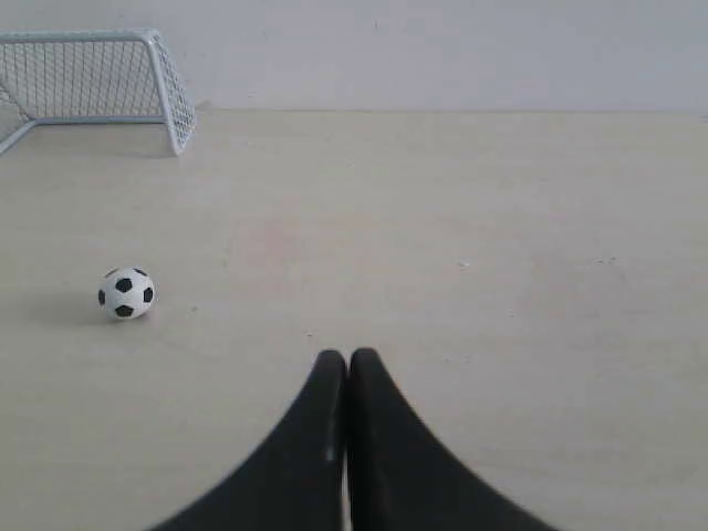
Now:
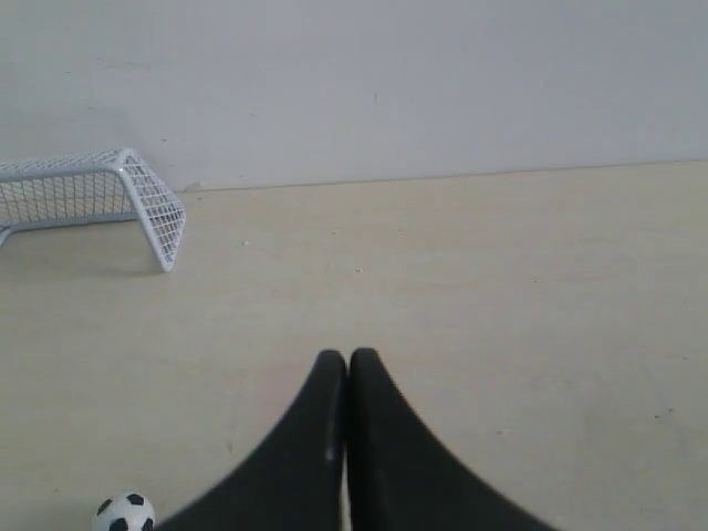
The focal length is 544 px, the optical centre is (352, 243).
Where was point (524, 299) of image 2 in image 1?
[494, 188]
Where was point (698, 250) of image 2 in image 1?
[649, 166]
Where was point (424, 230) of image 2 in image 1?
[410, 143]
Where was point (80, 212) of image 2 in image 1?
[101, 110]
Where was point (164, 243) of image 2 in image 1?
[177, 127]
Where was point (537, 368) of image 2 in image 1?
[498, 230]
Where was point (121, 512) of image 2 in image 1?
[127, 275]
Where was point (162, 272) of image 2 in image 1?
[173, 155]
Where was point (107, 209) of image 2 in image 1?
[127, 112]
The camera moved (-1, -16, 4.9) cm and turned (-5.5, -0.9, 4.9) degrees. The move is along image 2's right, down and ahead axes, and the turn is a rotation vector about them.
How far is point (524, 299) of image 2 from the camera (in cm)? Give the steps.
In image 1: (494, 188)
Lens distortion: small
Corrected for the turn = (494, 188) rotated by (5.5, 0.9, -4.9) degrees = (498, 122)
Parallax in y = 122 − 299 = -177 px
Pixels from centre = 122 − 243 = -121 px
Depth = (focal length × move down − pixels from centre × move ahead) ÷ parallax = (544 × (-16) − (-121) × 4.9) ÷ (-177) = (-8704 − (-592.9)) ÷ (-177) = -8111.1 ÷ (-177) = 45.8 cm
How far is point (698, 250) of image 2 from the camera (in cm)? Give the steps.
In image 1: (649, 166)
Lens distortion: small
Corrected for the turn = (649, 166) rotated by (5.5, 0.9, -4.9) degrees = (656, 84)
Parallax in y = 84 − 250 = -166 px
Pixels from centre = 84 − 243 = -159 px
Depth = (focal length × move down − pixels from centre × move ahead) ÷ parallax = (544 × (-16) − (-159) × 4.9) ÷ (-166) = (-8704 − (-779.1)) ÷ (-166) = -7924.9 ÷ (-166) = 47.7 cm
